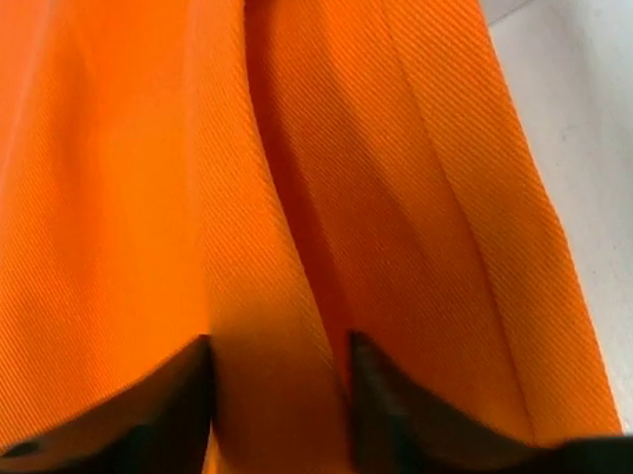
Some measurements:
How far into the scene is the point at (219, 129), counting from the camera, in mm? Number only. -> 148
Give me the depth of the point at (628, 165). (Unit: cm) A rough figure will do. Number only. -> 14
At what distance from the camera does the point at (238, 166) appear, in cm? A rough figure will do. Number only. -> 14
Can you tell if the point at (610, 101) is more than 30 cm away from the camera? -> no
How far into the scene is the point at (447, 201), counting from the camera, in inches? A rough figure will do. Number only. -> 6
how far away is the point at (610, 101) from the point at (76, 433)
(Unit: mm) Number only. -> 148
